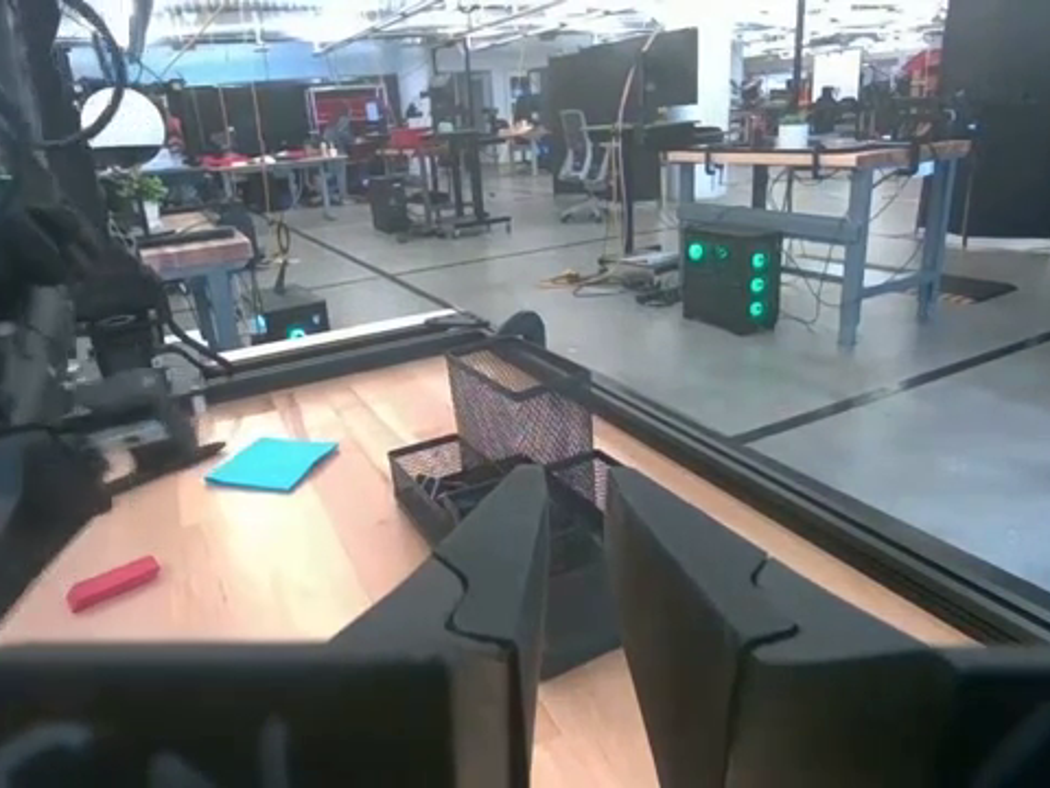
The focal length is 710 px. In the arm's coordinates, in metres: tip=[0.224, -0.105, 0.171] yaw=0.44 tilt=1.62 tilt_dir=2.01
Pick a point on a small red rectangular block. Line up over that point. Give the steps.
Small red rectangular block: pixel (117, 581)
Going straight down, the gripper lands: below the picture
Gap right in the picture ≈ -0.263 m
Gap up in the picture ≈ 0.270 m
Picture right, in the arm's axes = (cos(yaw), sin(yaw)) = (cos(0.44), sin(0.44)) = (0.905, 0.426)
Picture up, in the arm's axes = (-sin(yaw), cos(yaw)) = (-0.426, 0.905)
Move = gap right × picture right + gap up × picture up = -0.263 × (0.905, 0.426) + 0.270 × (-0.426, 0.905) = (-0.353, 0.132) m
Target = tip + move = (0.224, -0.105) + (-0.353, 0.132) = (-0.129, 0.027) m
Distance to move = √((-0.353)² + 0.132²) = 0.377 m
Lined up before moving (within 0.02 m)? 0.377 ≥ 0.02, so no
